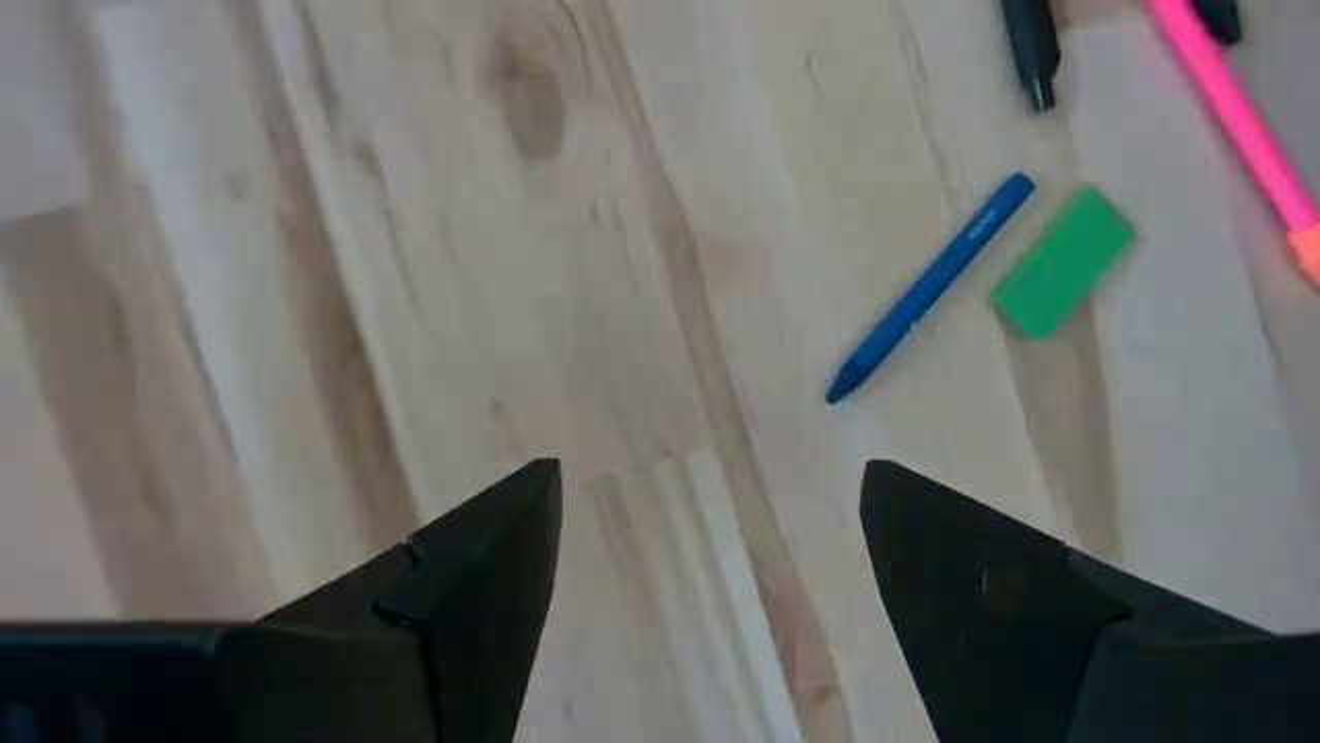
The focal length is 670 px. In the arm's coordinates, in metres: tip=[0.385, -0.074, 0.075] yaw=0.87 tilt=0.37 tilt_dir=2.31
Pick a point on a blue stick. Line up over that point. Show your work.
Blue stick: pixel (929, 289)
Going straight down, the gripper lands at: (685, 447)
Error right in the image ≈ 0.073 m
Error up in the image ≈ 0.046 m
Image right, in the arm's axes = (cos(yaw), sin(yaw)) = (cos(0.87), sin(0.87)) = (0.645, 0.764)
Image up, in the arm's axes = (-sin(yaw), cos(yaw)) = (-0.764, 0.645)
Move = error right * image right + error up * image up = 0.073 * (0.645, 0.764) + 0.046 * (-0.764, 0.645) = (0.012, 0.085) m
Goal = tip + move = (0.385, -0.074) + (0.012, 0.085) = (0.397, 0.011) m
Length of the move = sqrt(0.012^2 + 0.085^2) = 0.086 m
Lined up to begin with (within 0.02 m)? 0.086 >= 0.02, so no
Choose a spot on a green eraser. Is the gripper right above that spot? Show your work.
Green eraser: pixel (1063, 263)
Going straight down, the gripper lands at: (685, 447)
Error right in the image ≈ 0.115 m
Error up in the image ≈ 0.053 m
Image right, in the arm's axes = (cos(yaw), sin(yaw)) = (cos(0.87), sin(0.87)) = (0.645, 0.764)
Image up, in the arm's axes = (-sin(yaw), cos(yaw)) = (-0.764, 0.645)
Move = error right * image right + error up * image up = 0.115 * (0.645, 0.764) + 0.053 * (-0.764, 0.645) = (0.034, 0.122) m
Goal = tip + move = (0.385, -0.074) + (0.034, 0.122) = (0.419, 0.048) m
Length of the move = sqrt(0.034^2 + 0.122^2) = 0.127 m
Lined up (within 0.02 m)? 0.127 >= 0.02, so no
